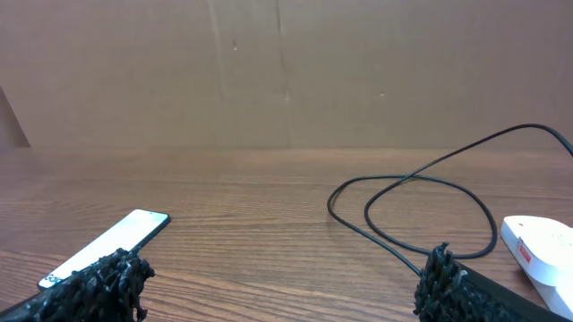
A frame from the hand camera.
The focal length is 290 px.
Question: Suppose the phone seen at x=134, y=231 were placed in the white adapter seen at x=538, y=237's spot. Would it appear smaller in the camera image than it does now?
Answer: no

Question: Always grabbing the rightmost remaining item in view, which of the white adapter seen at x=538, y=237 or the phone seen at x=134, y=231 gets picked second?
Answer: the phone

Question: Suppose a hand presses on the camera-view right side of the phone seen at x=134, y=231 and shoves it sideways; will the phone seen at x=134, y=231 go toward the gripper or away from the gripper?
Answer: away from the gripper

